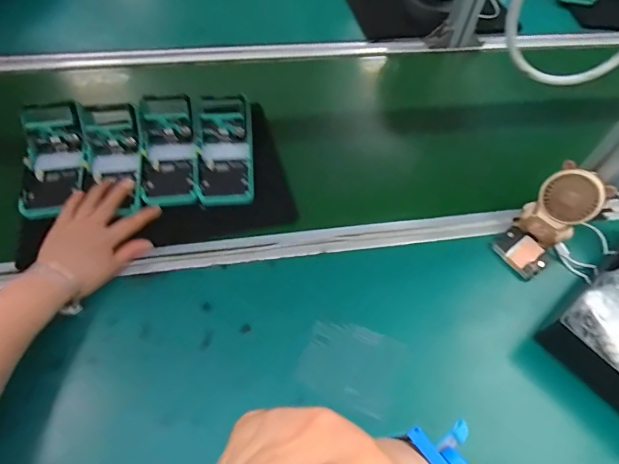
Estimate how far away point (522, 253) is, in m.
0.542
